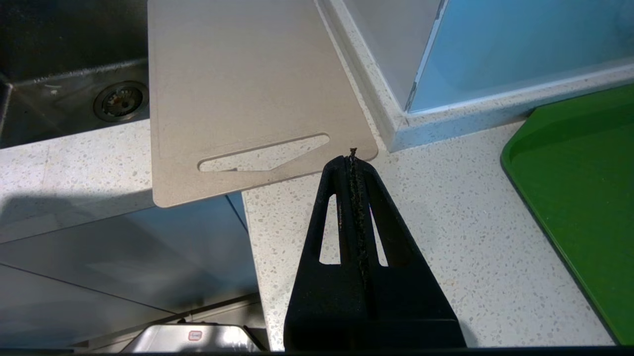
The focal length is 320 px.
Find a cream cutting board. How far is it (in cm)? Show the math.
Position in the image: (251, 92)
Edges: (150, 103), (356, 97)
Apparent size = √((356 − 150)² + (103 − 97)²) = 206 px
True size ≈ 25.4 cm
Depth = focal length × true size ÷ apparent size = 320 × 25.4 ÷ 206 = 39.5 cm
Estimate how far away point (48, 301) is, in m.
0.53
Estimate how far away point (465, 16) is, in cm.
22.9
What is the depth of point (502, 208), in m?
0.32
